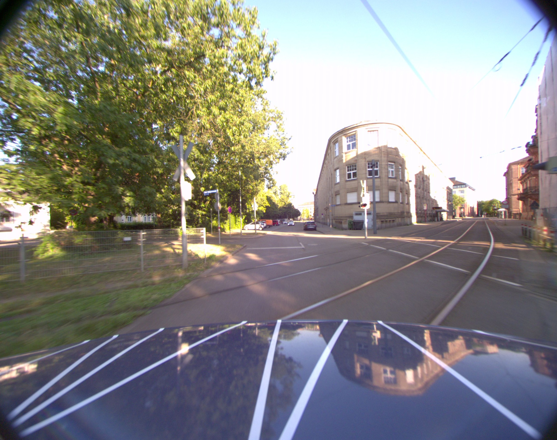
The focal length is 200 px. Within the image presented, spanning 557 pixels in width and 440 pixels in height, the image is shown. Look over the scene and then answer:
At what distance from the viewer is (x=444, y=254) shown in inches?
338

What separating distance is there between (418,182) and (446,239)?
3169cm

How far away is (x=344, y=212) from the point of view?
102ft

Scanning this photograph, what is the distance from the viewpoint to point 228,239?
18.1 meters

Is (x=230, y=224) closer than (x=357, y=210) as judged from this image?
No

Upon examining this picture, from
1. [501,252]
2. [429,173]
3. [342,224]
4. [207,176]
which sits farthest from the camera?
[429,173]

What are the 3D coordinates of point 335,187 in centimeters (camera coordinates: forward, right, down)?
(3360, 964, -590)

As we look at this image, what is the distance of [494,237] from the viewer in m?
14.4

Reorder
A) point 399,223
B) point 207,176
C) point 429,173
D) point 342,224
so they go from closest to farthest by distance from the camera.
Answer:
point 207,176
point 342,224
point 399,223
point 429,173

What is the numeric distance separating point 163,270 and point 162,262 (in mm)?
1507

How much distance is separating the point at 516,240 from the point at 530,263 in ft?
30.4

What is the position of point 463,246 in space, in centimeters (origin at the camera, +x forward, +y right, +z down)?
(1048, 987, 132)

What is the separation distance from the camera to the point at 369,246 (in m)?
11.4

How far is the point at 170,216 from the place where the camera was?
67.5ft

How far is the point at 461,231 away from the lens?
2016 centimetres

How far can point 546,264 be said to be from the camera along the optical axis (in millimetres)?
6448

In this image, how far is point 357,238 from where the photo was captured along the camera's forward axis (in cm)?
1675

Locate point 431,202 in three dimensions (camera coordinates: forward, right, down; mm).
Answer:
(50234, 39052, -5055)

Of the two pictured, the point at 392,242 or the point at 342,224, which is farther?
the point at 342,224

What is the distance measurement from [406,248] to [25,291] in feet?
46.1

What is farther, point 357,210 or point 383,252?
point 357,210

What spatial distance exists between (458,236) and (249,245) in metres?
16.7

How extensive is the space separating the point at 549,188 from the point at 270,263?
93.5ft
